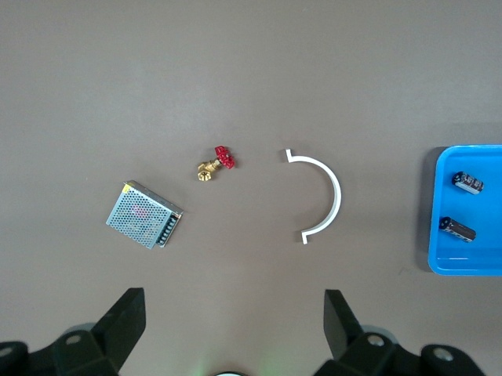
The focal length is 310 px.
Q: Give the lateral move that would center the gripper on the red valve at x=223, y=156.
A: Around 47 millimeters to the left.
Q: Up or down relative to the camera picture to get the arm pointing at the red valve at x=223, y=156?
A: Shift up.
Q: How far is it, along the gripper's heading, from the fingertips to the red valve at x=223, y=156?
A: The red valve at x=223, y=156 is 429 millimeters ahead.
